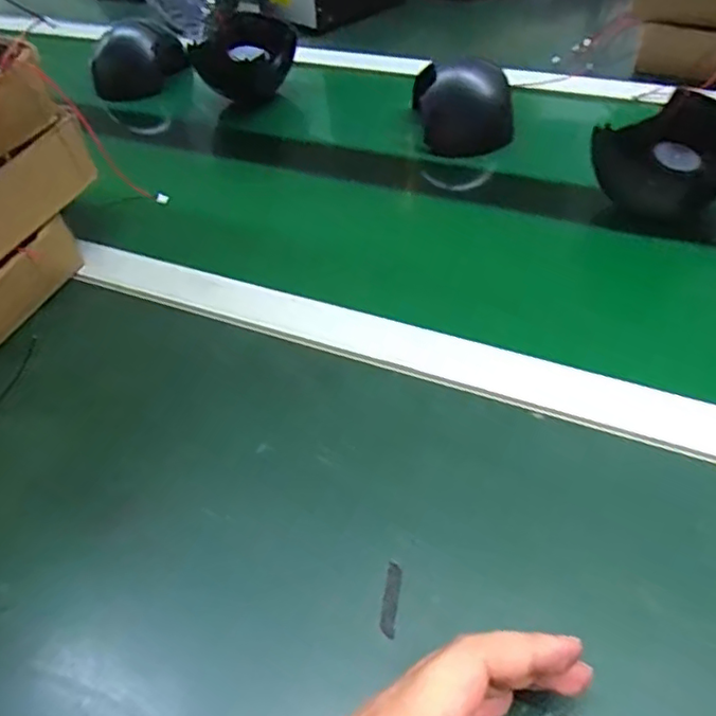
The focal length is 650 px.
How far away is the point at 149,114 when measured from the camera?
84.5 centimetres

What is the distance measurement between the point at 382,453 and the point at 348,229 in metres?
0.396

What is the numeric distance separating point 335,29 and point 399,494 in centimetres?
70.2

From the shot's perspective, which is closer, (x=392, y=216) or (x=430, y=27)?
(x=392, y=216)

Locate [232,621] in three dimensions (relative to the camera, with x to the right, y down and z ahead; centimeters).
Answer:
(-7.4, 15.5, 38.3)

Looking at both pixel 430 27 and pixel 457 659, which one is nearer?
pixel 457 659

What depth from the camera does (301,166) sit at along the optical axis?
0.730 meters

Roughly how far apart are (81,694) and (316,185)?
545 millimetres

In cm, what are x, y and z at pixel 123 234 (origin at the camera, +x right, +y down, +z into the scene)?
(-20.8, -10.9, 57.9)

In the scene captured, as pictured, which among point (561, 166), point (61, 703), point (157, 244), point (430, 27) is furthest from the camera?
point (430, 27)

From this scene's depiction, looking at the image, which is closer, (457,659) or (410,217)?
(457,659)

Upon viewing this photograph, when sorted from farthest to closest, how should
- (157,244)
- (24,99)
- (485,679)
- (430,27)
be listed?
(430,27) > (157,244) > (24,99) > (485,679)

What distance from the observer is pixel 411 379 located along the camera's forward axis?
16.95 inches

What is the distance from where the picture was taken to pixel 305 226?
0.749 metres

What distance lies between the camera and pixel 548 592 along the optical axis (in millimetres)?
352

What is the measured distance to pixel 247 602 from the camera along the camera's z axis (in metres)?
0.386

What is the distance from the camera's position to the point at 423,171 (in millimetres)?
733

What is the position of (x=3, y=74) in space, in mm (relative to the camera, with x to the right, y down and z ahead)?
(-227, -182, 418)

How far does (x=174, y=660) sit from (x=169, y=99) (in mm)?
705

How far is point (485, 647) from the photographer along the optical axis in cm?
24.6

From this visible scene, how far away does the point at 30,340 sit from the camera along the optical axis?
0.488 metres

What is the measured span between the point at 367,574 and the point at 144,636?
5.18 inches

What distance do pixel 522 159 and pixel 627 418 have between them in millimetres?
393
